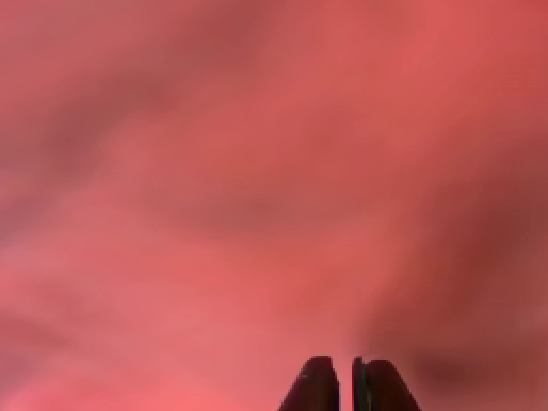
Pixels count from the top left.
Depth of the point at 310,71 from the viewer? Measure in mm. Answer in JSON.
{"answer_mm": 130}
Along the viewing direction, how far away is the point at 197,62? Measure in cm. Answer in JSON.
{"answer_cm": 14}
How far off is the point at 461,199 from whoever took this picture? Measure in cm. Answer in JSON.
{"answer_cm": 12}
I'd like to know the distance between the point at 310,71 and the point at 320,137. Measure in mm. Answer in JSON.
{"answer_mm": 13}
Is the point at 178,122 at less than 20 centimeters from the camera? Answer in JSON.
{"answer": true}
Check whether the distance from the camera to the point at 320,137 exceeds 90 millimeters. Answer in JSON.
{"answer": true}
